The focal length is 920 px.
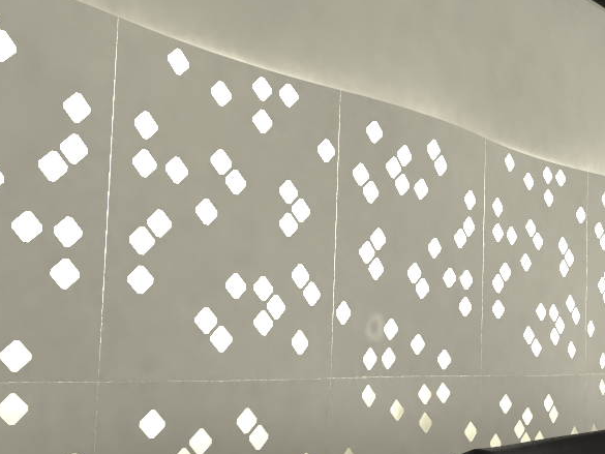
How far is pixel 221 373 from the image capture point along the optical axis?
1.77 m

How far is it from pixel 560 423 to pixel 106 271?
1640mm

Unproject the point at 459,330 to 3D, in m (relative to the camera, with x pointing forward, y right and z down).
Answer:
(2.39, 0.41, 0.27)

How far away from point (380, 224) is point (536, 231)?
735mm

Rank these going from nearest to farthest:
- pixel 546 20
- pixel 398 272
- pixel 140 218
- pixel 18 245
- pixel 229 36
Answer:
pixel 18 245 → pixel 140 218 → pixel 229 36 → pixel 398 272 → pixel 546 20

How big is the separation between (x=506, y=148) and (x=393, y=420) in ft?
2.93

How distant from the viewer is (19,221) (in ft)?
5.19

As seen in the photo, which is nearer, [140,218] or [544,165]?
[140,218]

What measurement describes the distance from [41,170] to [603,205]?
1989 millimetres

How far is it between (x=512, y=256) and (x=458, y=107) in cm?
45

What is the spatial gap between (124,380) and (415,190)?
94cm

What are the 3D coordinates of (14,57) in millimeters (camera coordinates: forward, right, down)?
(1516, -464, -273)

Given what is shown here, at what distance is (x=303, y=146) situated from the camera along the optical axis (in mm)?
2012

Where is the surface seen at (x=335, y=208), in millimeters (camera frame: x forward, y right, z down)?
(2064, 75, -41)

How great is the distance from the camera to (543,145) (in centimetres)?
286

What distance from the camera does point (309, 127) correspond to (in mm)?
2029

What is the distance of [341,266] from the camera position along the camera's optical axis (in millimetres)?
2068

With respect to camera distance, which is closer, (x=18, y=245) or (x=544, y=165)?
(x=18, y=245)

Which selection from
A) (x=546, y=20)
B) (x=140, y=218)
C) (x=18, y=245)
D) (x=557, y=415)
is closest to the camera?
(x=18, y=245)

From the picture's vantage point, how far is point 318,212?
202cm

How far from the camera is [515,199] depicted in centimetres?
263

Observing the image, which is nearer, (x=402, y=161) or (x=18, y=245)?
(x=18, y=245)

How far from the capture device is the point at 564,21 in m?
3.00
